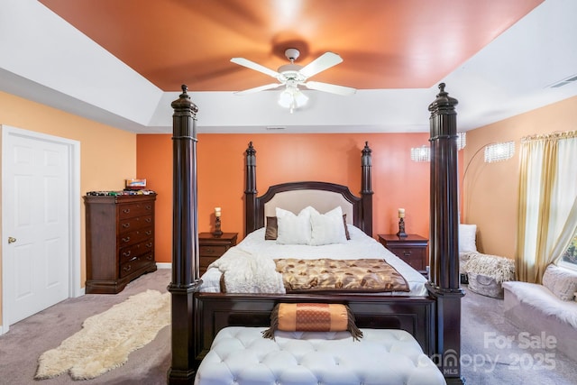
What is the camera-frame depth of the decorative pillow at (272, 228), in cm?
384.6
